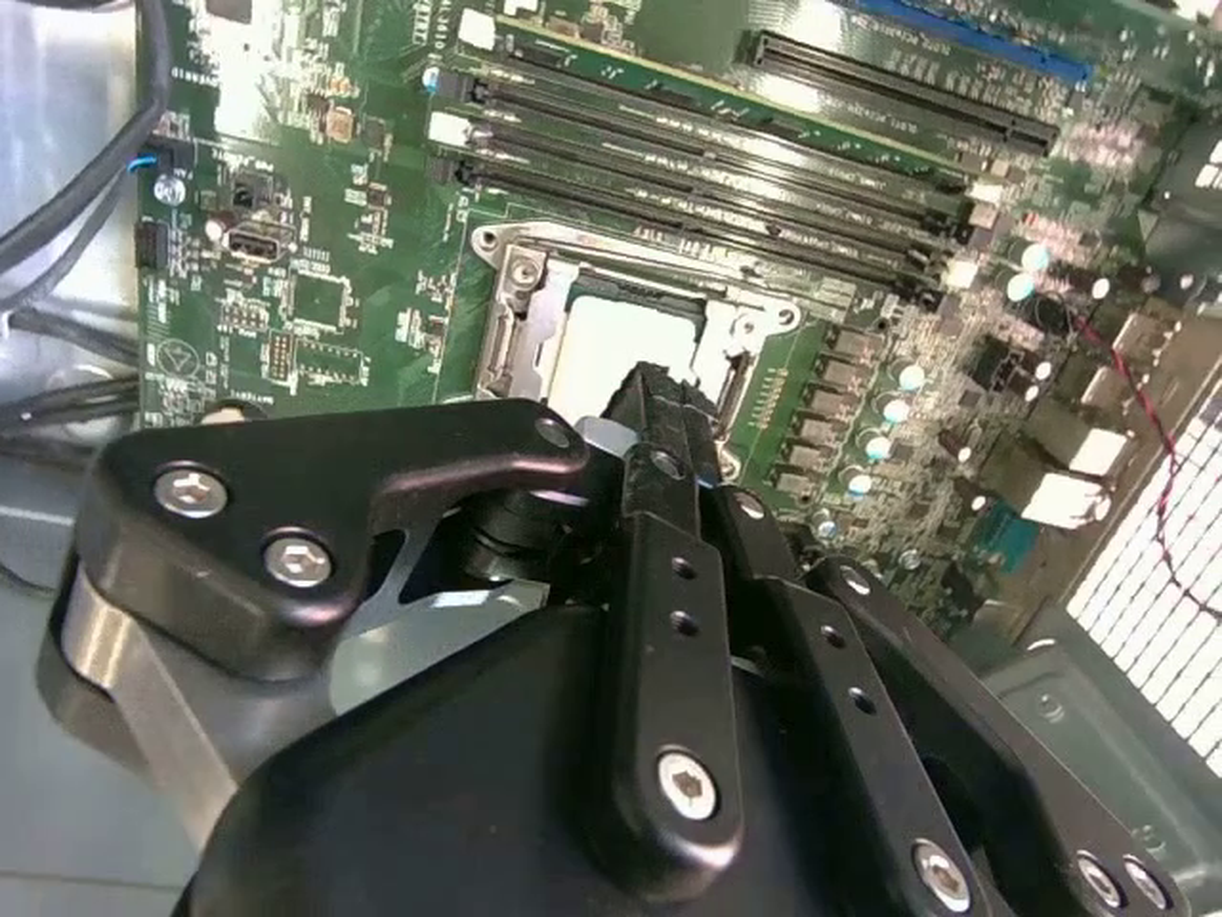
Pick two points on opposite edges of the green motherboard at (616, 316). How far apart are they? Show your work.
Real size ≈ 31.5 cm
Edges: (140, 316), (1175, 316)
Size in the image = 1175 - 140 = 1035 px
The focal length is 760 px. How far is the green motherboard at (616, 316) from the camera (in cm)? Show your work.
Distance from the camera = focal length · real size / size in the image = 760 · 31.5 / 1035 = 23.1 cm
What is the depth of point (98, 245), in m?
0.23
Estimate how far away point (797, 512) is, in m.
0.27
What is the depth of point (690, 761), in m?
0.07
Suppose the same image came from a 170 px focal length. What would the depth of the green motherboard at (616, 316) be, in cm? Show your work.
Distance from the camera = focal length · real size / size in the image = 170 · 31.5 / 1035 = 5.2 cm
